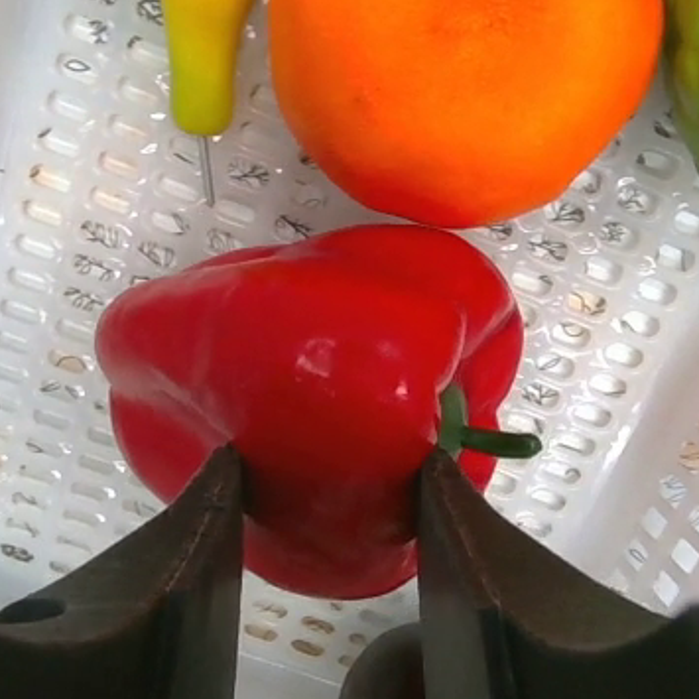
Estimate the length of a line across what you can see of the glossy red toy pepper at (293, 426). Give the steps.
Actual size ≈ 8.7 cm
Endpoints: (130, 465), (514, 375)
Apparent size = √((514 - 130)² + (465 - 375)²) = 394 px
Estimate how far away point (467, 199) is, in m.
0.14
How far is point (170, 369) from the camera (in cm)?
14.8
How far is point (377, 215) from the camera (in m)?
0.20
